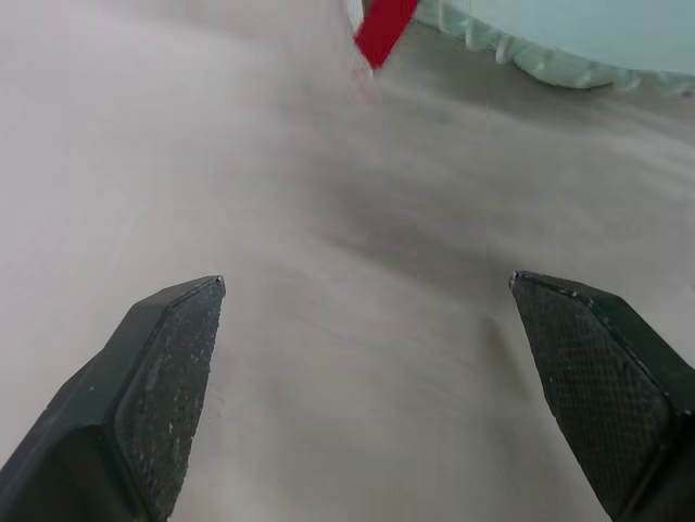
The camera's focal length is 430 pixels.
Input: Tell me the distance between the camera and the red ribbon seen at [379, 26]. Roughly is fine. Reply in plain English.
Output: Maybe 3 inches.
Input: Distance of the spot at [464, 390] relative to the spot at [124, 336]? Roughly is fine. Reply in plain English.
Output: They're about 3 inches apart.
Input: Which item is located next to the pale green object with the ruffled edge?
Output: A red strip is next to the pale green object.
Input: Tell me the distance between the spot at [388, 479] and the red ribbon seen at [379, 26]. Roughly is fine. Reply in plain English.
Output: ~4 inches
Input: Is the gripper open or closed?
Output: The gripper is open.
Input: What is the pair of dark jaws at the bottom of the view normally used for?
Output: The jaws are normally used for grasping and holding objects.
